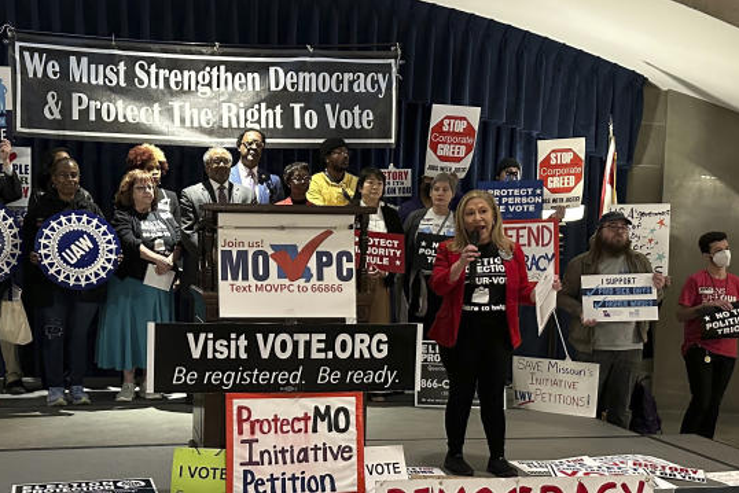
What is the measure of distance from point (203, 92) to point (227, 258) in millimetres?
2938

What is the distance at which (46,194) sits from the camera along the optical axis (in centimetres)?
511

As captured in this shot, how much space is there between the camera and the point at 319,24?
661cm

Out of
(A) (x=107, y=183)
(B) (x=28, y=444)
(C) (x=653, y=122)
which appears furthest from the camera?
(C) (x=653, y=122)

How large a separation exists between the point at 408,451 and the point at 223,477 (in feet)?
4.20

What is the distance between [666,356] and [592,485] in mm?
4278

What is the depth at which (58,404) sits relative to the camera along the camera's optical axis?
5.12m

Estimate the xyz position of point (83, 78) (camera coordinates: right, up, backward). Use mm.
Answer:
(-1773, 1038, -5741)

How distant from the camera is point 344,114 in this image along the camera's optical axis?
6.26 meters

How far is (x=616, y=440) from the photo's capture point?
4.77 metres

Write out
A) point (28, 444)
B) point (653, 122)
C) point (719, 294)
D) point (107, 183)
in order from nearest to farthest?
point (28, 444)
point (719, 294)
point (107, 183)
point (653, 122)

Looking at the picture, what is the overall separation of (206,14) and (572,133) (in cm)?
287

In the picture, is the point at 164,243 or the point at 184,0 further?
the point at 184,0

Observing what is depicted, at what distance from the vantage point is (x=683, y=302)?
16.9 ft

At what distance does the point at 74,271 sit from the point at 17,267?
0.55 meters

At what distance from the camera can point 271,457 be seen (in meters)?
3.22

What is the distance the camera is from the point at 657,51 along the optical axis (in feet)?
21.5

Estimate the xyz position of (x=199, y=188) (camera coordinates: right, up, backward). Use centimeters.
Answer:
(-101, 34, -554)

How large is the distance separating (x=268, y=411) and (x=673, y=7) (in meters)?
3.73

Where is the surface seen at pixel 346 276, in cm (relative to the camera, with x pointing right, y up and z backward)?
(-9, -11, -348)

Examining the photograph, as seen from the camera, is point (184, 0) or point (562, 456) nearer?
point (562, 456)

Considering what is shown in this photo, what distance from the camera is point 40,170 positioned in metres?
6.03

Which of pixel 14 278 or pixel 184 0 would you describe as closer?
pixel 14 278
